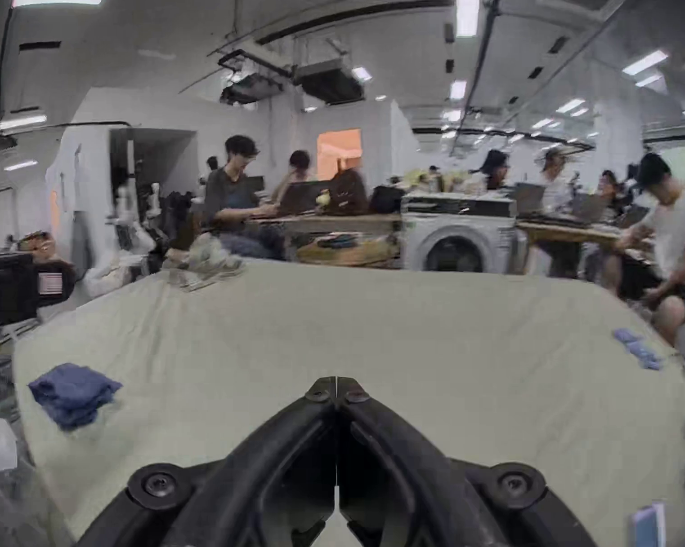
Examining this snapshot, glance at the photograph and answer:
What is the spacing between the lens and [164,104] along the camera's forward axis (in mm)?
3202

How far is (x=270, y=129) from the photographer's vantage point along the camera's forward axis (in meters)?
5.53

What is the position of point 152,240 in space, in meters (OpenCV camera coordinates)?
(-2.213, -0.383, 2.435)

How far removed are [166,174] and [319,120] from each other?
391.4 cm

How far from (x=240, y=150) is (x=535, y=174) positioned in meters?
8.43

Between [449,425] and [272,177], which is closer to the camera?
[449,425]

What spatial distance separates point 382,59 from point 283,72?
127.82 inches

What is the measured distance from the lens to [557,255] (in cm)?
163.9

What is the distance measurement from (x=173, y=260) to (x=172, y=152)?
16.553 ft

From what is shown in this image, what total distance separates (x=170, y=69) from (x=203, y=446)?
314.87 inches

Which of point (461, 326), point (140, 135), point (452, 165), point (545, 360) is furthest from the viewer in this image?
point (452, 165)

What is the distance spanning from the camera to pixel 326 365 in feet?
1.53

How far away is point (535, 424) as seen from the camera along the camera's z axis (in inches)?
10.76

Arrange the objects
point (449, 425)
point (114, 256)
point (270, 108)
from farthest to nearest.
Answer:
point (270, 108) → point (114, 256) → point (449, 425)

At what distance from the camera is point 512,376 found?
38.4 cm

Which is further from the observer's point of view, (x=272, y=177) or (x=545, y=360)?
(x=272, y=177)

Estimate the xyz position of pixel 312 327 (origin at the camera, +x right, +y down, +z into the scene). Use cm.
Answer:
(-7.2, 13.0, 60.4)

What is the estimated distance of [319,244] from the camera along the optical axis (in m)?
2.09

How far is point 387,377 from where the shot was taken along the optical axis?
0.43 m

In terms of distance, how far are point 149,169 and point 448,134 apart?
26.535 ft

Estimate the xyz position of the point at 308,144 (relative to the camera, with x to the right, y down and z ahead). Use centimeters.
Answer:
(-85.7, -329.4, 594.6)

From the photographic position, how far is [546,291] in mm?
706
